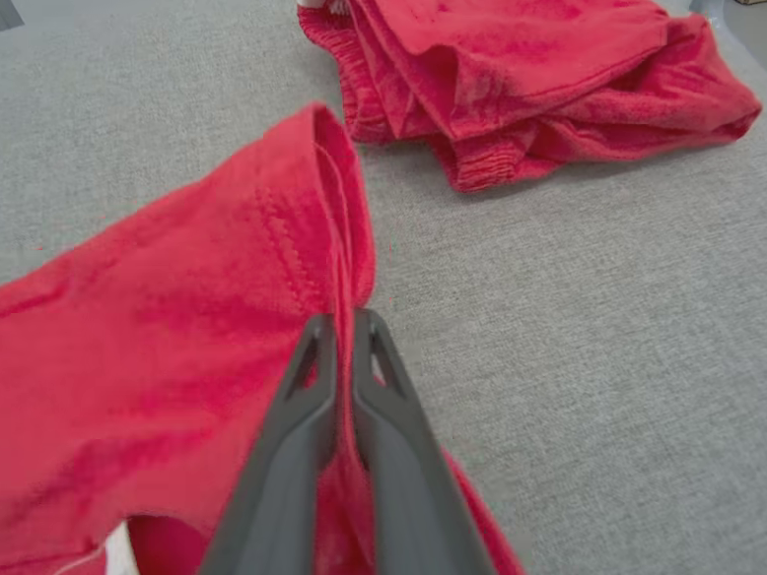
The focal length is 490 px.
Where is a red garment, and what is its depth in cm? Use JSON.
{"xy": [508, 56], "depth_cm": 16.3}
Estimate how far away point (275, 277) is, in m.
0.130
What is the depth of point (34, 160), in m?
0.218
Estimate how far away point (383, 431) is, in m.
0.075
